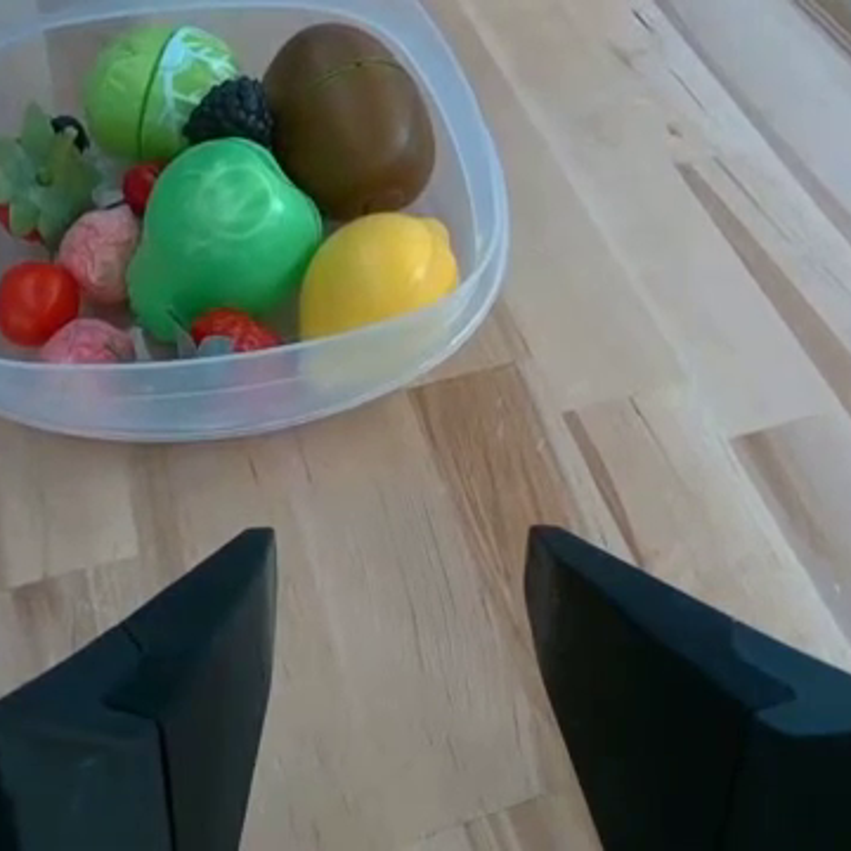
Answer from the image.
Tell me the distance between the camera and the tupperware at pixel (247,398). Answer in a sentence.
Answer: The distance between the camera and the tupperware at pixel (247,398) comes out to 206 mm.
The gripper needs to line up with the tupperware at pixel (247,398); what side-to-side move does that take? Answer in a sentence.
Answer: Compared with the fingertips, the tupperware at pixel (247,398) sits off to the side by 35 mm to the left.
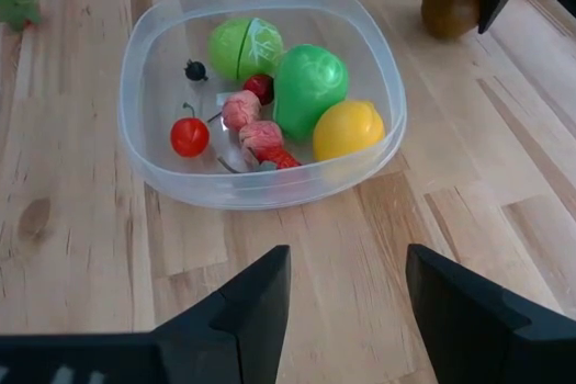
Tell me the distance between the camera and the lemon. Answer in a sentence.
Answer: The distance between the camera and the lemon comes out to 213 mm.
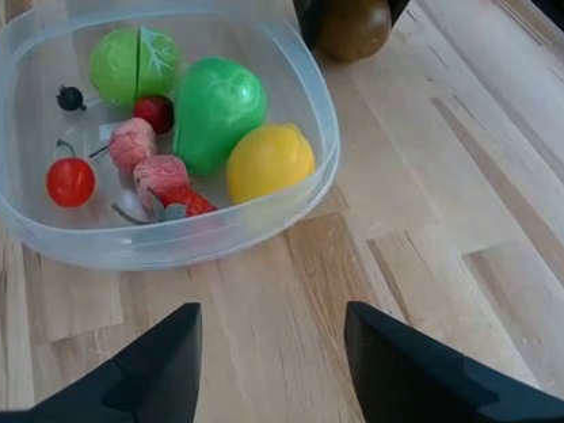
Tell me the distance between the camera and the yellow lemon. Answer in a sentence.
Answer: The distance between the camera and the yellow lemon comes out to 213 mm.
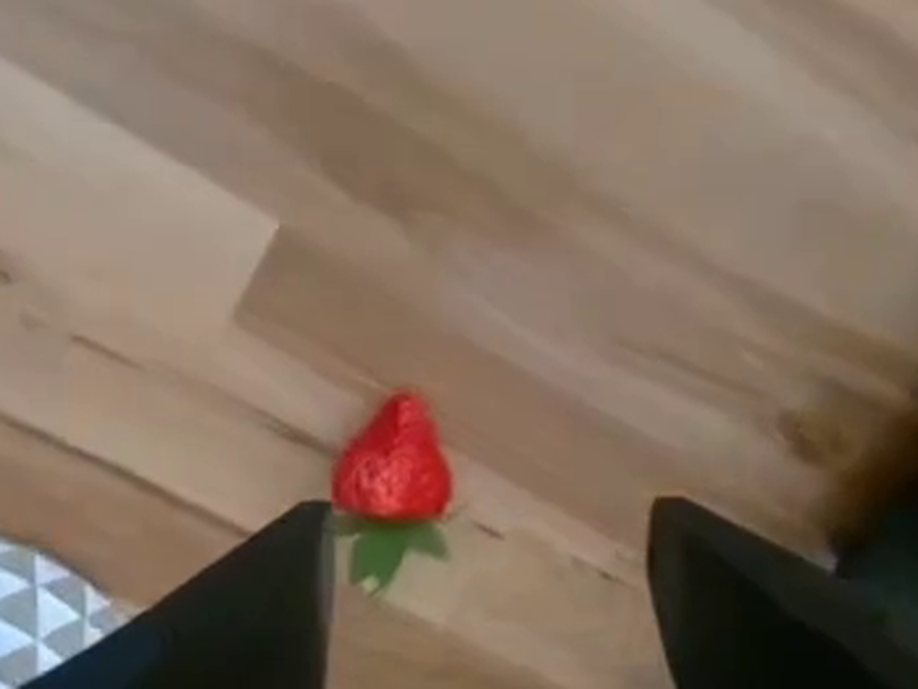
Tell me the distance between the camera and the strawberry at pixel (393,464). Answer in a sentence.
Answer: The distance between the camera and the strawberry at pixel (393,464) comes out to 229 mm.
